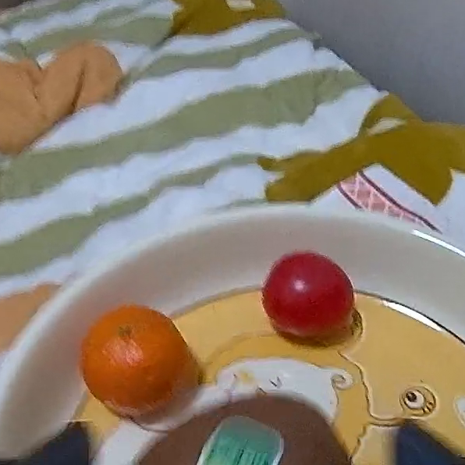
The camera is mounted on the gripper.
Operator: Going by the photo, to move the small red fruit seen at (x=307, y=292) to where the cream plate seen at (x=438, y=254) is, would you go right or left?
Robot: right
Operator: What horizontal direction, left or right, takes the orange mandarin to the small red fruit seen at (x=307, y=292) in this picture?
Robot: right
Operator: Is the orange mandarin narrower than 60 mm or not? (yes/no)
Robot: yes
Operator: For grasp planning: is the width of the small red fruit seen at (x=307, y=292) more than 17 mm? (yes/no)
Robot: yes
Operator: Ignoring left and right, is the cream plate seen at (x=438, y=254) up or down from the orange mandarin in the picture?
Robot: up
